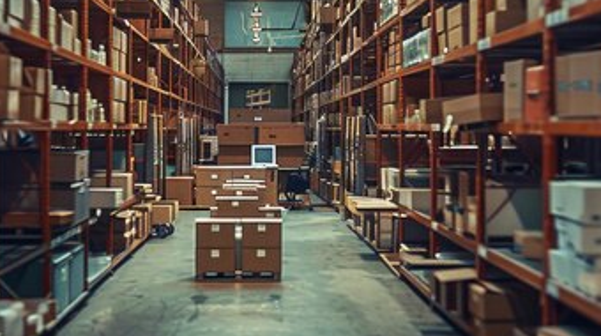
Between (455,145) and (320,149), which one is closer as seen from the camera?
(455,145)

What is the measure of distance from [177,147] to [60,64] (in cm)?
739

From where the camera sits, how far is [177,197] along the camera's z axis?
1361cm

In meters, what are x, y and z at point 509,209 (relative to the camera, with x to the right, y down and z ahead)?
(1.41, 0.28, 5.14)

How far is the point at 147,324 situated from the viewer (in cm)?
575

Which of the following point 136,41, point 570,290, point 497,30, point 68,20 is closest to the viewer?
point 570,290

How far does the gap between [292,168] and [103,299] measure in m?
8.95

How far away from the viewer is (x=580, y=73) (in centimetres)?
380

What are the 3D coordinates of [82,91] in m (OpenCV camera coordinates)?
(-1.93, -0.68, 6.46)

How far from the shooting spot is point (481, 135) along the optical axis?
5.17m

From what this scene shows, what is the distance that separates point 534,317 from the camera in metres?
5.01

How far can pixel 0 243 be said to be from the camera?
18.3 feet

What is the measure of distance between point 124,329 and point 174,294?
123 cm

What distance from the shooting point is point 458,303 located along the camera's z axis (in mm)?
5506

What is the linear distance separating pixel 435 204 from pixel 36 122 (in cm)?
335

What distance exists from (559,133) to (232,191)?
24.7 ft

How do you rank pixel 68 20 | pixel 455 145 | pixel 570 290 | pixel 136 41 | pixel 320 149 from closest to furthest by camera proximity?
1. pixel 570 290
2. pixel 68 20
3. pixel 455 145
4. pixel 136 41
5. pixel 320 149

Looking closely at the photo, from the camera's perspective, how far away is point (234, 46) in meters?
23.6

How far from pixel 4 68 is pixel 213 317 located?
264 centimetres

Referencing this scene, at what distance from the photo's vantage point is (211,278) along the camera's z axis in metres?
7.53

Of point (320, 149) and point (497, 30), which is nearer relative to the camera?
point (497, 30)

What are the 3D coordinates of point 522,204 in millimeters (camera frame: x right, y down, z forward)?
(1511, 243, 5198)

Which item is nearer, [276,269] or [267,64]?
[276,269]
